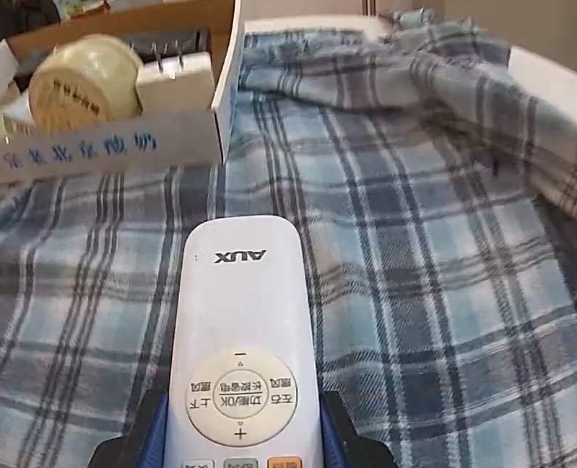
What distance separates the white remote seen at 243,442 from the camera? 0.099 metres
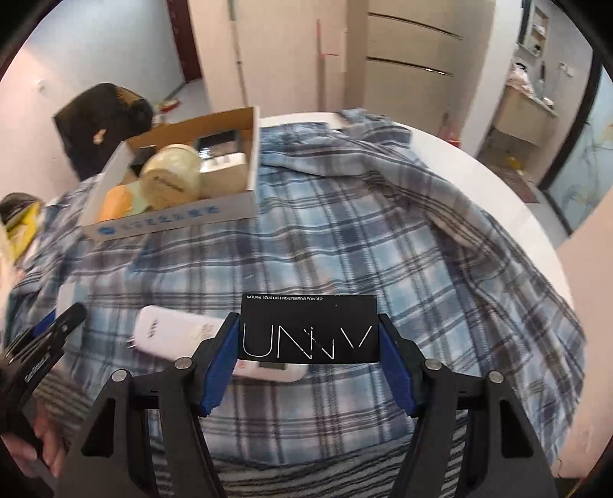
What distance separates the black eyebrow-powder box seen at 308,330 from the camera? 0.101 metres
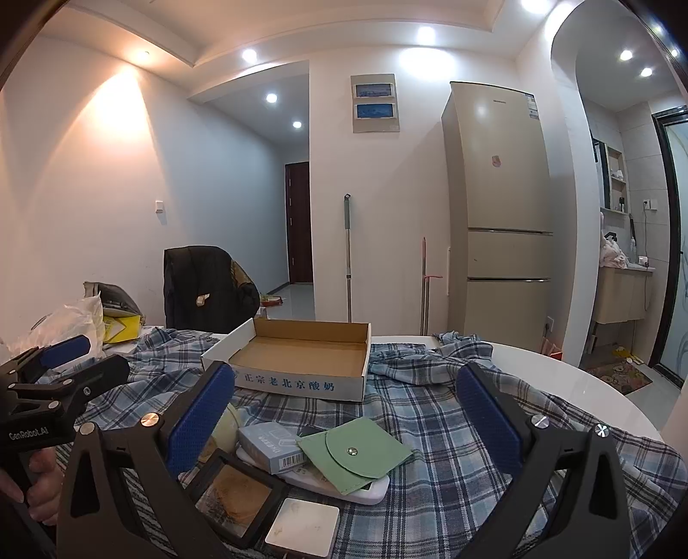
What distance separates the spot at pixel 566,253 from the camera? 1.197 metres
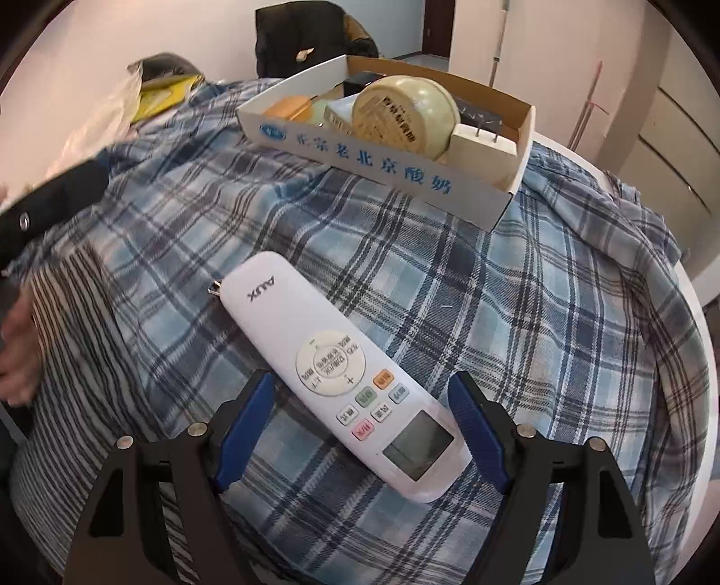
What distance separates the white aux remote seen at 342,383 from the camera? 0.108 metres
